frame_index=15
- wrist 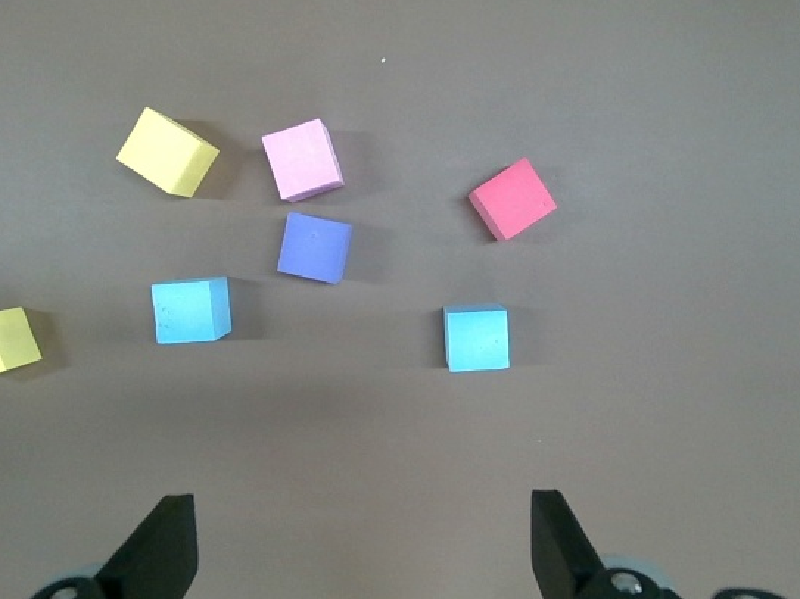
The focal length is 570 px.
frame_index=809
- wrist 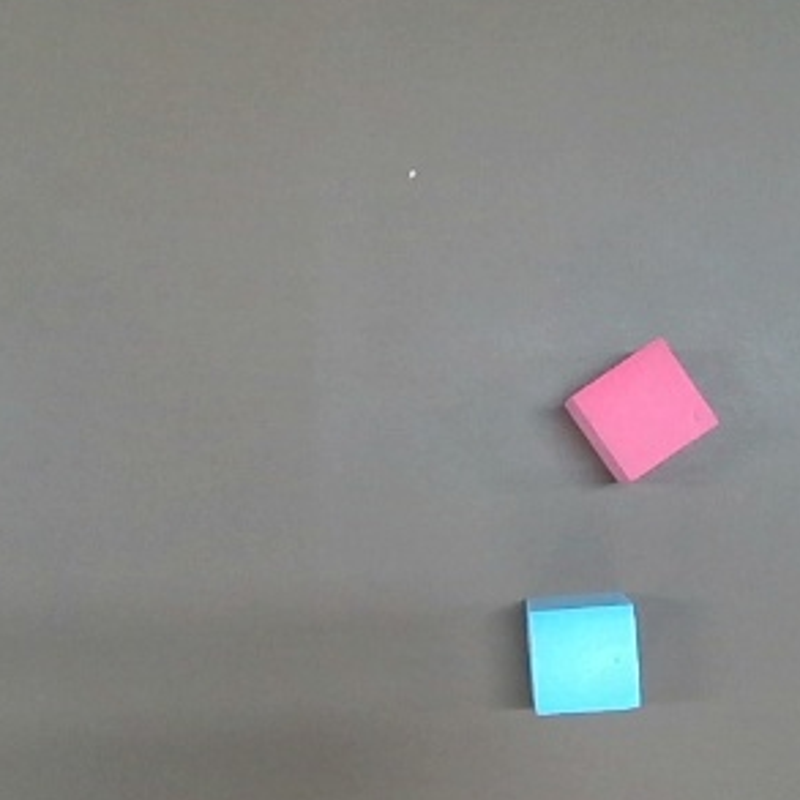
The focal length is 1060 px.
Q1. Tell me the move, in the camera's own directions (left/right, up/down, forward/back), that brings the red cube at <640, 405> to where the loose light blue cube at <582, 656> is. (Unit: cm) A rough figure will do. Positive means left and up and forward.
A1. (3, -14, 1)

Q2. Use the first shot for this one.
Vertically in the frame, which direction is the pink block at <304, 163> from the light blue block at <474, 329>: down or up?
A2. up

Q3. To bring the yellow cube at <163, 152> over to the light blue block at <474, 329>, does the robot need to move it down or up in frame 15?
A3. down

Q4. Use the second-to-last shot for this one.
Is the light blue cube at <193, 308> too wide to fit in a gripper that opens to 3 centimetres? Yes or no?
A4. yes

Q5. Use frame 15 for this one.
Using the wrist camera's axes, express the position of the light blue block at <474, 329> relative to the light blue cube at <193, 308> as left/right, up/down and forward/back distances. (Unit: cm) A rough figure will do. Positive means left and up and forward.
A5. (-28, -2, 0)

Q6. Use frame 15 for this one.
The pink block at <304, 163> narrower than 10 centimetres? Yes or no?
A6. yes

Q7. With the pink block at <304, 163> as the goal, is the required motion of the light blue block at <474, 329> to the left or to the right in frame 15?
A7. left

